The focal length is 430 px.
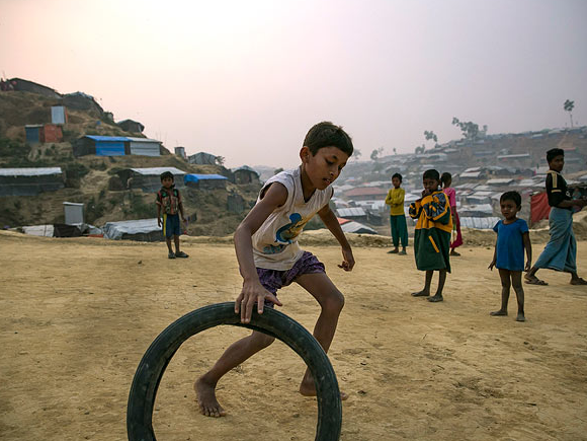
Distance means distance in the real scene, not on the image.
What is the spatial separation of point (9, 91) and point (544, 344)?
208 ft

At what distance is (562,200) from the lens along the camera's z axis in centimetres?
596

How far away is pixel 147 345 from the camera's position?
3524 millimetres

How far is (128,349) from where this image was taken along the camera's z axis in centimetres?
344

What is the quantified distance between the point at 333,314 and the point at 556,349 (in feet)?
7.49

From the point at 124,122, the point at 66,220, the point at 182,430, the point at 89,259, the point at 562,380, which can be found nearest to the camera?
the point at 182,430

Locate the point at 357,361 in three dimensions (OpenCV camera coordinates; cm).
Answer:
(50, 109, 328)

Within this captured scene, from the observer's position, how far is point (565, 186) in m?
5.84

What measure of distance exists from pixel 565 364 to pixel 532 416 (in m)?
1.04

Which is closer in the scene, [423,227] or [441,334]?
[441,334]

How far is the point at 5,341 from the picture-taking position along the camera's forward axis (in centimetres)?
353

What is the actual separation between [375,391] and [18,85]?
65875 mm

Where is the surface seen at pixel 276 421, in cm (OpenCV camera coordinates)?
(-9, 114, 242)

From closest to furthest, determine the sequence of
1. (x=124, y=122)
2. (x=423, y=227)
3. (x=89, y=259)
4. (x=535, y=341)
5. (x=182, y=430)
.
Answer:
(x=182, y=430) → (x=535, y=341) → (x=423, y=227) → (x=89, y=259) → (x=124, y=122)

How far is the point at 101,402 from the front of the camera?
101 inches

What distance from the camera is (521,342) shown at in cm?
376

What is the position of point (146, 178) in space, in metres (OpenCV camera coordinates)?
(-13.21, -3.73, 38.61)

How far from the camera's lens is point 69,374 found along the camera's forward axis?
2941mm

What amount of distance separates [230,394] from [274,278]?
0.83 m

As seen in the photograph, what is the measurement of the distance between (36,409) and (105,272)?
14.5ft

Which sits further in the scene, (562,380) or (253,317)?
(562,380)

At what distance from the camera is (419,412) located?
250cm

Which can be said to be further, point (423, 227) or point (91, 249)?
point (91, 249)
